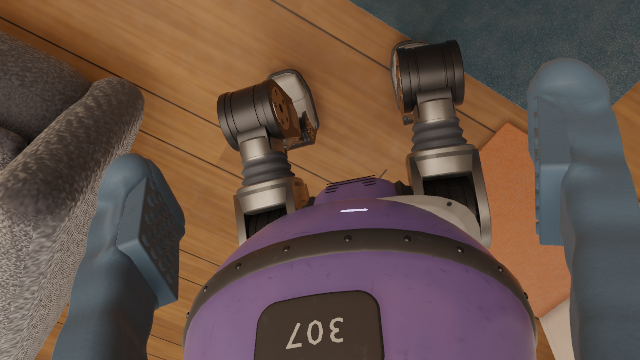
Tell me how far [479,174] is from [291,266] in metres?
0.47

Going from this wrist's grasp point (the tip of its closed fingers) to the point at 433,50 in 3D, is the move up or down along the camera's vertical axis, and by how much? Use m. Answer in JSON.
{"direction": "up", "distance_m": 0.227}

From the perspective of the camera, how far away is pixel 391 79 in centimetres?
123.3

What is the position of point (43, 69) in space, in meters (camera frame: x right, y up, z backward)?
(-0.588, 0.235, -1.013)

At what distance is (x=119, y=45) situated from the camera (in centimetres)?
122.6

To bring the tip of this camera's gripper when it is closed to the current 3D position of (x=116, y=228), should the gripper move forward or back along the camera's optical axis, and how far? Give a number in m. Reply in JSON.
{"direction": "back", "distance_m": 0.022}

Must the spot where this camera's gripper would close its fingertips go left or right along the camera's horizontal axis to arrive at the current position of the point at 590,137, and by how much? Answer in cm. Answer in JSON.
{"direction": "right", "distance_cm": 4.9}

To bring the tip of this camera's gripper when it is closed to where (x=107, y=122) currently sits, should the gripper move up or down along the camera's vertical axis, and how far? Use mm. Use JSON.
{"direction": "up", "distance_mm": 114}

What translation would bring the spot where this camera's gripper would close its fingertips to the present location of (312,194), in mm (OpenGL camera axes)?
(-28, -53, -1344)

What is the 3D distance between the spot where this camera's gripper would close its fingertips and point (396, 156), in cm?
127.1

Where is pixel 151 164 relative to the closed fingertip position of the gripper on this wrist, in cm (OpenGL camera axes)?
(-5.2, -0.4, 0.1)

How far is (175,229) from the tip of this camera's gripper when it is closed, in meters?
0.05

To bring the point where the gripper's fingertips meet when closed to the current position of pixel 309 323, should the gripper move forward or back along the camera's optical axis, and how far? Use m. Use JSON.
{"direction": "forward", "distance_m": 0.289}

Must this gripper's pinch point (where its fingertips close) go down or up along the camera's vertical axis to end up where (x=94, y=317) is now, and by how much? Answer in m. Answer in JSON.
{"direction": "down", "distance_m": 0.035}

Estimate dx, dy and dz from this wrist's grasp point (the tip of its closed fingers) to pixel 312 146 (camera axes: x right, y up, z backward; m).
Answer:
(-0.027, 0.089, -1.243)

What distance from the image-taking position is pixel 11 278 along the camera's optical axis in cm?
87.4

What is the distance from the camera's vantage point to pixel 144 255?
0.358 ft

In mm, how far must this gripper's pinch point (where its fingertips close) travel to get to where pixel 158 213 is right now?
52

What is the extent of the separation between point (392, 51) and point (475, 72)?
22.1 centimetres

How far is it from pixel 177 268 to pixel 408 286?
347mm
